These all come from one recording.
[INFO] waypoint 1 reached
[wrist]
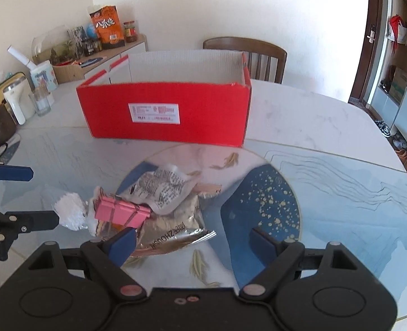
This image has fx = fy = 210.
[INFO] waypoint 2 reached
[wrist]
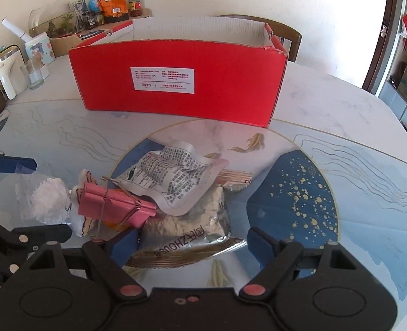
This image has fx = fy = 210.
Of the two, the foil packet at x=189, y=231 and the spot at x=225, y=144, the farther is the spot at x=225, y=144.
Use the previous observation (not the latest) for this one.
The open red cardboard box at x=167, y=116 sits 31.0 cm from the camera.
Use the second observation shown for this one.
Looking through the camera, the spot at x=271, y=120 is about 28.3 cm away.
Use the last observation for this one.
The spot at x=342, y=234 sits 17.2 cm from the camera.
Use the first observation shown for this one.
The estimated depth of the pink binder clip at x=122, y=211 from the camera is 18.8 cm.
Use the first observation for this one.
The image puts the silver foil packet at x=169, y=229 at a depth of 19.6 cm.
